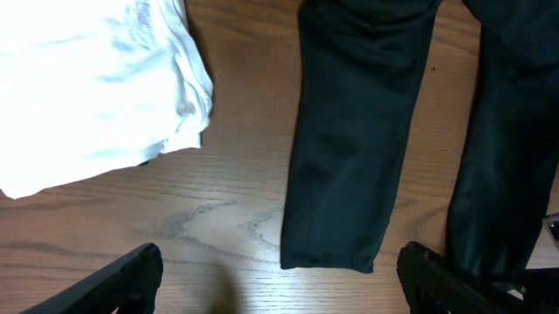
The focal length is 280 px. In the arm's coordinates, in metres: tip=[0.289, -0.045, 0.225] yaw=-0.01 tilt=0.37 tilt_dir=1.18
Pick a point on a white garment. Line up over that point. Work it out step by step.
White garment: at (106, 83)
Where the gripper would land: (251, 162)
Error right in the image ≈ -0.124 m
Error up in the image ≈ 0.078 m
Image right, in the arm's axes = (cos(yaw), sin(yaw)) = (cos(-0.01), sin(-0.01)) = (1.000, -0.010)
Image up, in the arm's axes = (-sin(yaw), cos(yaw)) = (0.010, 1.000)
Move = error right × image right + error up × image up = -0.124 × (1.000, -0.010) + 0.078 × (0.010, 1.000) = (-0.123, 0.079) m
Goal = tip + move = (0.289, -0.045) + (-0.123, 0.079) = (0.166, 0.034) m
Distance to move = √((-0.123)² + 0.079²) = 0.146 m
Lined up before the move (within 0.02 m)? 0.146 ≥ 0.02, so no
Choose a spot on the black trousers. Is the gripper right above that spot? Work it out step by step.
Black trousers: at (365, 36)
Where the gripper would land: (251, 162)
Error right in the image ≈ 0.127 m
Error up in the image ≈ 0.143 m
Image right, in the arm's axes = (cos(yaw), sin(yaw)) = (cos(-0.01), sin(-0.01)) = (1.000, -0.010)
Image up, in the arm's axes = (-sin(yaw), cos(yaw)) = (0.010, 1.000)
Move = error right × image right + error up × image up = 0.127 × (1.000, -0.010) + 0.143 × (0.010, 1.000) = (0.128, 0.142) m
Goal = tip + move = (0.289, -0.045) + (0.128, 0.142) = (0.417, 0.097) m
Distance to move = √(0.128² + 0.142²) = 0.191 m
Lined up (within 0.02 m)? 0.191 ≥ 0.02, so no
